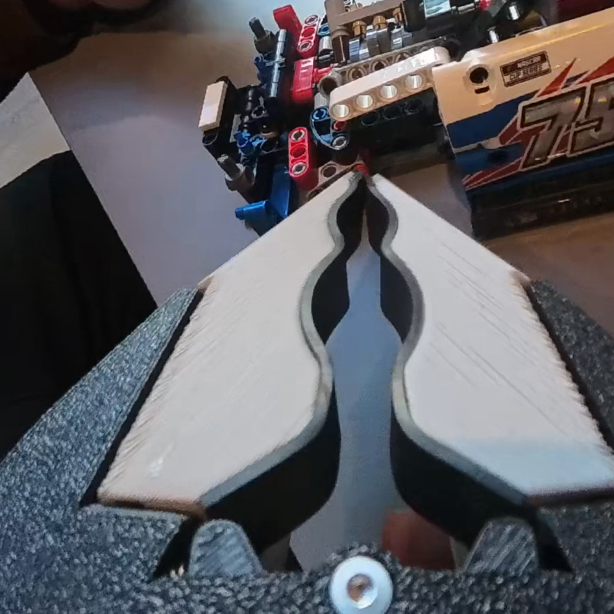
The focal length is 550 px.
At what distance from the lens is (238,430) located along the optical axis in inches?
2.95

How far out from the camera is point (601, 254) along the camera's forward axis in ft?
0.491

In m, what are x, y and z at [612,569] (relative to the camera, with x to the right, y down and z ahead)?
(0.032, 0.026, 0.058)

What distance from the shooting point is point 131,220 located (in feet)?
0.815

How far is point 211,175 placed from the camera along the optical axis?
9.43 inches

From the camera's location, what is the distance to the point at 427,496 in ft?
0.247

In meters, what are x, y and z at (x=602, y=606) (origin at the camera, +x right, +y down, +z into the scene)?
(0.028, 0.027, 0.052)

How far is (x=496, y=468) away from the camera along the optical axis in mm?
68

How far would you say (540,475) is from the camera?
2.62 inches

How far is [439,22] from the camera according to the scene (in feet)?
0.496

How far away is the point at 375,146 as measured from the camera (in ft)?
0.592
